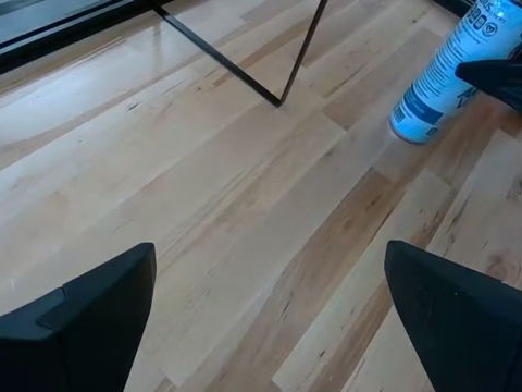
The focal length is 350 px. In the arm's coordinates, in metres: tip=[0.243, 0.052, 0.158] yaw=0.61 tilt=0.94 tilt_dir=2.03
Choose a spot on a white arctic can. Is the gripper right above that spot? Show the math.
White arctic can: pixel (499, 25)
Where the gripper would land: (205, 354)
Error right in the picture ~ 0.206 m
Error up in the picture ~ 0.225 m
Picture right, in the arm's axes = (cos(yaw), sin(yaw)) = (cos(0.61), sin(0.61)) = (0.820, 0.573)
Picture up, in the arm's axes = (-sin(yaw), cos(yaw)) = (-0.573, 0.820)
Move = error right * picture right + error up * picture up = 0.206 * (0.820, 0.573) + 0.225 * (-0.573, 0.820) = (0.040, 0.303) m
New position = tip + move = (0.243, 0.052) + (0.040, 0.303) = (0.283, 0.355) m
Distance to move = sqrt(0.040**2 + 0.303**2) = 0.306 m
Lined up (within 0.02 m)? 0.306 >= 0.02, so no
